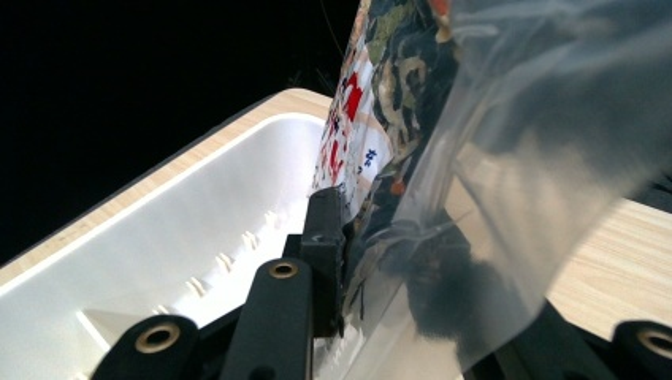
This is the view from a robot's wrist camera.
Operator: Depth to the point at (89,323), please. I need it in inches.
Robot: 7.7
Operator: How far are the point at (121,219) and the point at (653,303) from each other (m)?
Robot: 0.351
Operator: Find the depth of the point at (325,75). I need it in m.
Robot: 1.309
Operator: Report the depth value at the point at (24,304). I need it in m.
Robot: 0.168
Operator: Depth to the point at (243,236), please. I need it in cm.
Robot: 27.5
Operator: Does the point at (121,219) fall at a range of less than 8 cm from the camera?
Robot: No
